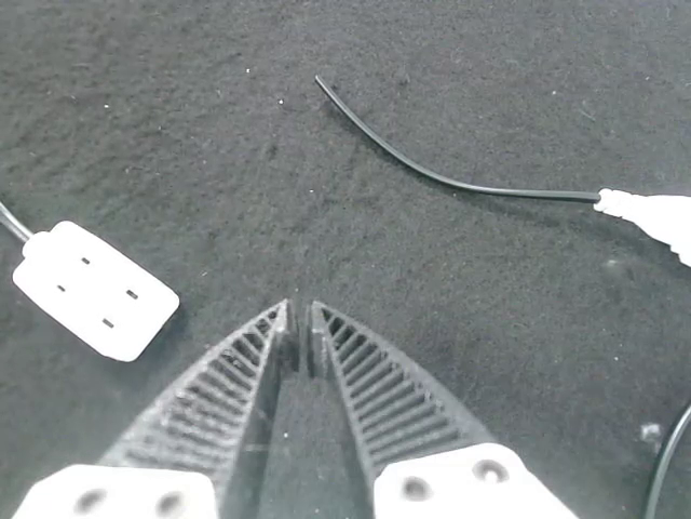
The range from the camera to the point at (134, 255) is 7.4in.
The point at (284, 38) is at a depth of 8.8in.
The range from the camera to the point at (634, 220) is 7.3in.
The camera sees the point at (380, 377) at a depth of 4.0in.
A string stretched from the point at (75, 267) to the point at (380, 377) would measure 4.7in.
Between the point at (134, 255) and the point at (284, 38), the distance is 4.6in.
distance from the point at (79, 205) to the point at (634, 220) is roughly 8.5in
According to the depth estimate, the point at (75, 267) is 6.6in from the camera.
